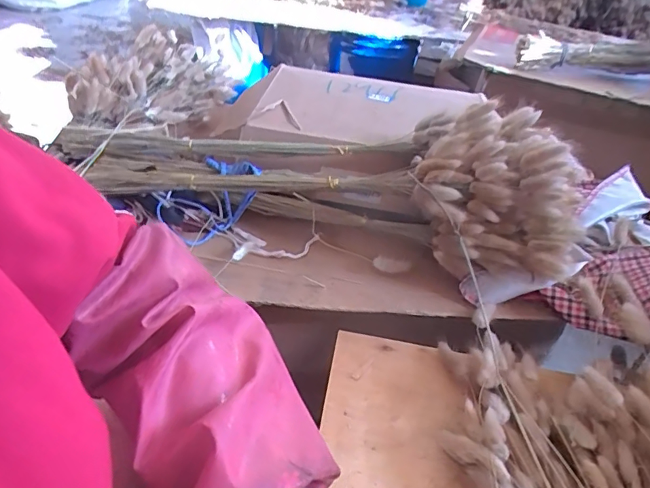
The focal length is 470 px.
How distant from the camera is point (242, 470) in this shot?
232 millimetres

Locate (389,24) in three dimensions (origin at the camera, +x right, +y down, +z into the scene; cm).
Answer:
(22.1, -75.1, 161.2)

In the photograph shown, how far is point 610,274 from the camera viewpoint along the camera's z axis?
1.686 feet

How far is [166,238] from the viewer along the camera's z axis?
1.008ft

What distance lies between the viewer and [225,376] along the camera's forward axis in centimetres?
28.4

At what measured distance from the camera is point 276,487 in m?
0.23

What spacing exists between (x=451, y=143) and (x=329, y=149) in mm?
152

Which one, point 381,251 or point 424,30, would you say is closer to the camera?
point 381,251

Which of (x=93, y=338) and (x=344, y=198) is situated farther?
(x=344, y=198)

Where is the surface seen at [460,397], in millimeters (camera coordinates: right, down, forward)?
(134, 151, 462)

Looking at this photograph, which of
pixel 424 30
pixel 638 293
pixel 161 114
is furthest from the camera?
pixel 424 30

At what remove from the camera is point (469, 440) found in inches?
15.33

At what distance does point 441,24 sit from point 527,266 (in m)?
1.35

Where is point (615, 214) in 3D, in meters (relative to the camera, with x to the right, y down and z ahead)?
(0.345, -0.035, 0.560)

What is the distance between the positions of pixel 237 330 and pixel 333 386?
180 millimetres

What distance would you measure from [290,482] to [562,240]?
380 mm

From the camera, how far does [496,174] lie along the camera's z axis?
1.562 feet

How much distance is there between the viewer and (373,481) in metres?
0.40

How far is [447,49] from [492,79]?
0.36 metres

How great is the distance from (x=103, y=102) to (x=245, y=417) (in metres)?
0.58

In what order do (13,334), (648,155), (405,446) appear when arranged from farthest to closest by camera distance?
(648,155)
(405,446)
(13,334)

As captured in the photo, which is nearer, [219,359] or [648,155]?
[219,359]

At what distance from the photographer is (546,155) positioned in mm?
467
